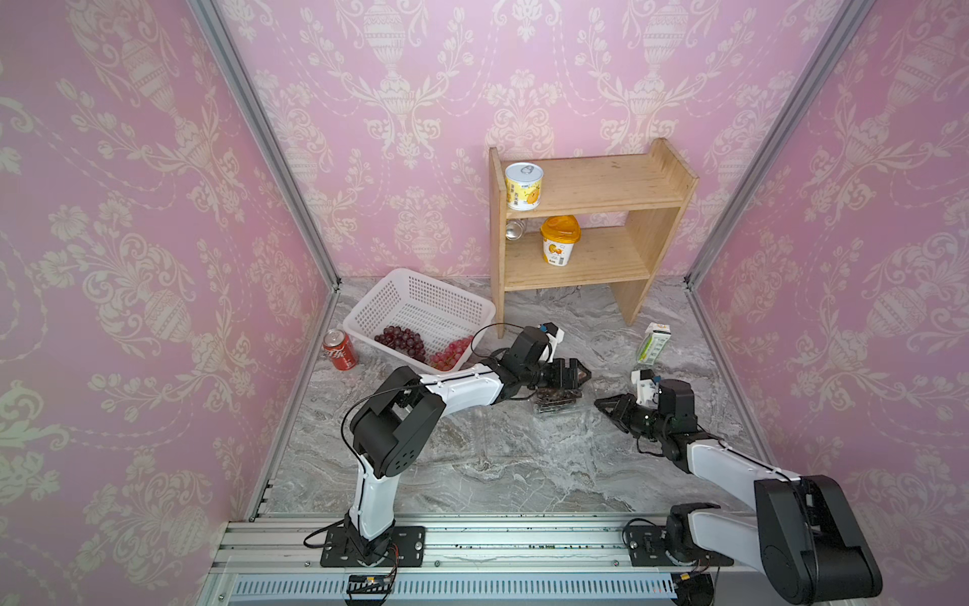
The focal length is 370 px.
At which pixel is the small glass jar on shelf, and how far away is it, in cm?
(515, 228), 96.4 cm
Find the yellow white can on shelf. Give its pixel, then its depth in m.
(523, 189), 0.722 m
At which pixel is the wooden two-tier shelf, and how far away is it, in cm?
(605, 222), 109.5 cm
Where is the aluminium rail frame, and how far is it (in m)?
(579, 556), 0.746 m
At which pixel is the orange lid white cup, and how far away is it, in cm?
(559, 234), 89.5 cm
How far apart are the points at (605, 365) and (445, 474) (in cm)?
50.4
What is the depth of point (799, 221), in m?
0.837
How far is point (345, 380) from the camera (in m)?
0.999
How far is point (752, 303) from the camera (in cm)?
99.3
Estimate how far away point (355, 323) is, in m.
1.018
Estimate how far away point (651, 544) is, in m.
0.748
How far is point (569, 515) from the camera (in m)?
0.817
